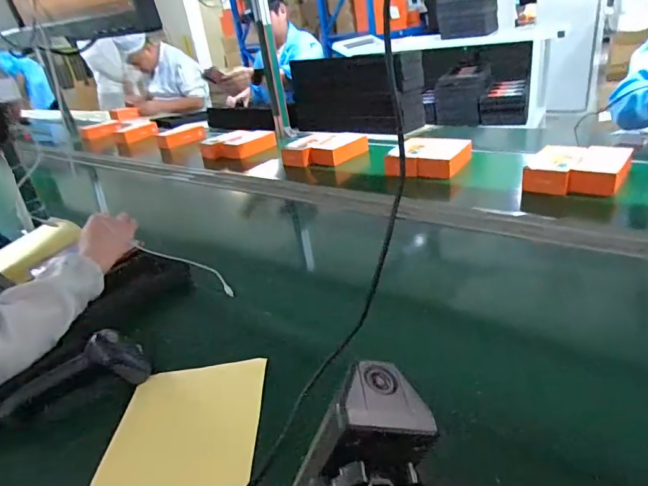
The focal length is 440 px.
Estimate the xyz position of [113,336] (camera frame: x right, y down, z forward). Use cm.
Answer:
(-28.4, 12.7, 61.6)

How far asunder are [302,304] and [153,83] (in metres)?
2.094

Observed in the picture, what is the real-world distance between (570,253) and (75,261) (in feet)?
2.865

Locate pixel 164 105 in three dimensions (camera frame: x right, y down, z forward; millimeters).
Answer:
(-937, -812, 2669)

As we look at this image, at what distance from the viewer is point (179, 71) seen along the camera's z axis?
2.652 metres

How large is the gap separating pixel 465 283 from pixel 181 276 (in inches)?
23.64

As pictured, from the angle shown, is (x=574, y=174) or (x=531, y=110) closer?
(x=574, y=174)

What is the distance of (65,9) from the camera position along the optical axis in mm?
674

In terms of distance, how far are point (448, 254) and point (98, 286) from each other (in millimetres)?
665

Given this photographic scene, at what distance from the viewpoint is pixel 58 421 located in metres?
0.642

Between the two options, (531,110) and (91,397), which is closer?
(91,397)

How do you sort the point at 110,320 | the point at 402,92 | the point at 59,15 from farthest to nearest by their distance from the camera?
the point at 402,92
the point at 110,320
the point at 59,15

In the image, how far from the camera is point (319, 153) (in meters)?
1.385

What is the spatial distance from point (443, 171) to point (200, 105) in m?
2.026

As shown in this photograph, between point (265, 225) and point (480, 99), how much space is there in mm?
1256

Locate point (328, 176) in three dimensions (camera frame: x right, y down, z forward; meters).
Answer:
(0.015, -0.211, 1.390)

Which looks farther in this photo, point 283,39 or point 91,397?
point 283,39

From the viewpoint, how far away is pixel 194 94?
2.687 metres

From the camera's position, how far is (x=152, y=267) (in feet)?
2.849

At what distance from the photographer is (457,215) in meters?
0.955

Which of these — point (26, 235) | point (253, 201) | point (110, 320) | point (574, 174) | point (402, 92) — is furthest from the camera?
point (253, 201)

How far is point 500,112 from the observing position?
2130 mm

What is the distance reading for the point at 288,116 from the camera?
1760 mm
